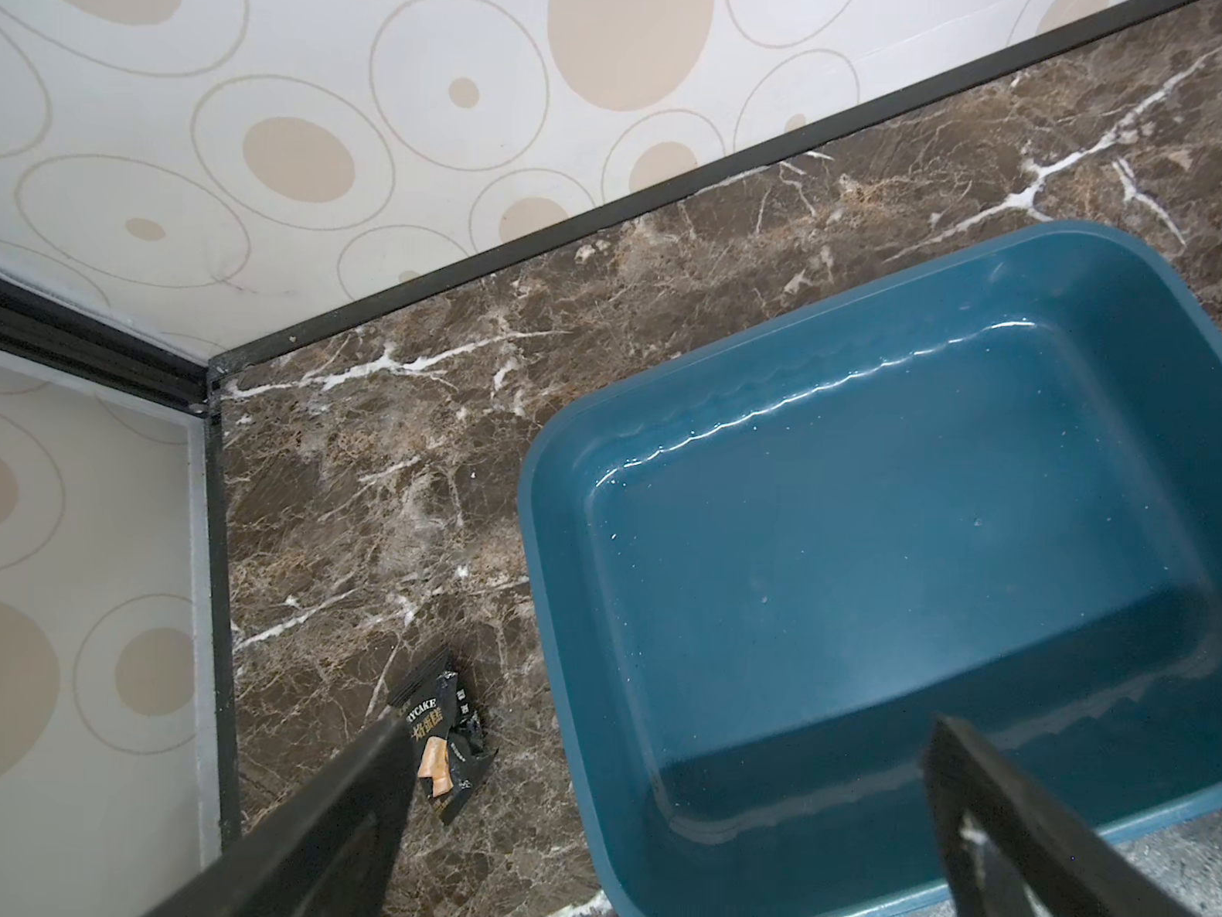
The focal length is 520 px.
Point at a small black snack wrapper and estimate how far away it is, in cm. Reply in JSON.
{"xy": [453, 754], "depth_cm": 29.3}
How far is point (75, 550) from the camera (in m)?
0.35
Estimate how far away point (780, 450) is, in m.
0.33
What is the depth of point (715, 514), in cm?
32.3
